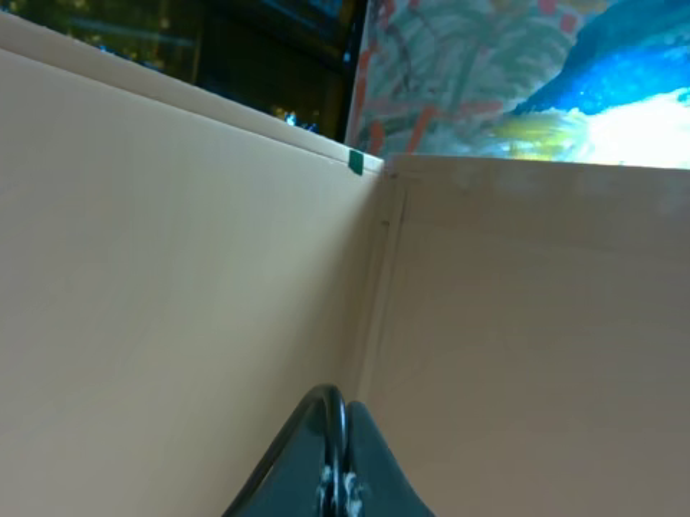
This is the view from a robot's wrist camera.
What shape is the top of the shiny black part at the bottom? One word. Curved
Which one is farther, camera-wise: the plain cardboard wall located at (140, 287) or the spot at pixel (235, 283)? the spot at pixel (235, 283)
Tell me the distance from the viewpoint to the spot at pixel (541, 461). 81.0 cm
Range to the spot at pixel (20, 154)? 46.1 cm
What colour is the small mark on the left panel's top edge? Dark green
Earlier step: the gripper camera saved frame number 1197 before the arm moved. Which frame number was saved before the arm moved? Frame number 1197 was saved before the arm moved.
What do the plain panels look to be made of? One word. Cardboard
